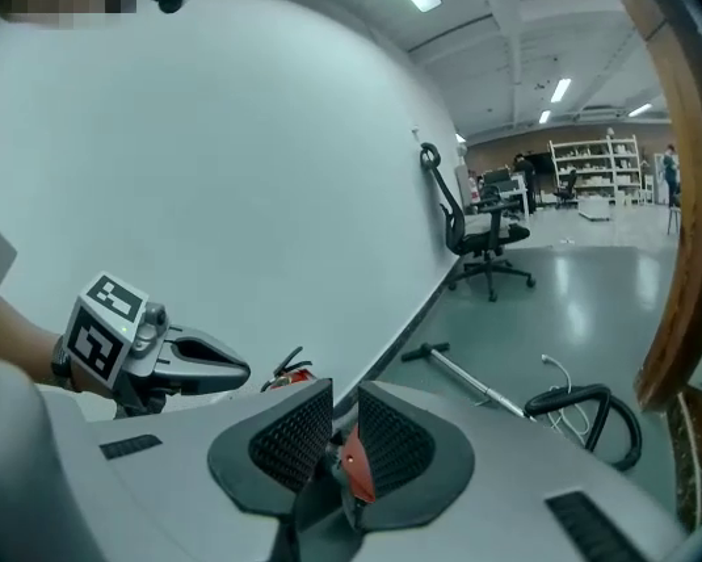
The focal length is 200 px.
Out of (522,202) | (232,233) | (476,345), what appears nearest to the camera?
(232,233)

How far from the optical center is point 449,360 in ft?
2.68

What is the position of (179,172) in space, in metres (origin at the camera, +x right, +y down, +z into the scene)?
(-0.438, -0.277, 0.372)

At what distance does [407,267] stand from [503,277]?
0.99 m

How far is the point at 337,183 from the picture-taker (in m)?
0.76

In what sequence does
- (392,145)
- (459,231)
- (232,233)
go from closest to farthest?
(232,233), (392,145), (459,231)

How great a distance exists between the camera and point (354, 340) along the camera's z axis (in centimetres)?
83.8

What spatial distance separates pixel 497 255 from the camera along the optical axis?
1.35m

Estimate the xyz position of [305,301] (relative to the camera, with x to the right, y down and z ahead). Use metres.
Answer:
(-0.156, 0.069, 0.662)

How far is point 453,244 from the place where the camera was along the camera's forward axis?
4.403 ft

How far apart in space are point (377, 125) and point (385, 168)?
0.28 m

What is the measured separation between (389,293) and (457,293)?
0.80 metres

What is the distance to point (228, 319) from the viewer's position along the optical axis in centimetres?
48.5

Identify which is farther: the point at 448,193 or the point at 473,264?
the point at 473,264

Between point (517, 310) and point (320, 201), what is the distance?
1314 millimetres

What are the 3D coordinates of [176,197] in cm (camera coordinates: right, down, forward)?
(-43.5, -20.8, 37.7)

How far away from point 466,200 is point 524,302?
151.5cm

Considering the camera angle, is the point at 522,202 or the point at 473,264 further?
the point at 522,202

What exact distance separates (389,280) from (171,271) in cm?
89.3

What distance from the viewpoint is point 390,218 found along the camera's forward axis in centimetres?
102.5

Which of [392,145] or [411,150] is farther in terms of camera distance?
[411,150]

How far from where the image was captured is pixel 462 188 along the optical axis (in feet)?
6.81

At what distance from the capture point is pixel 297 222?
2.082 ft
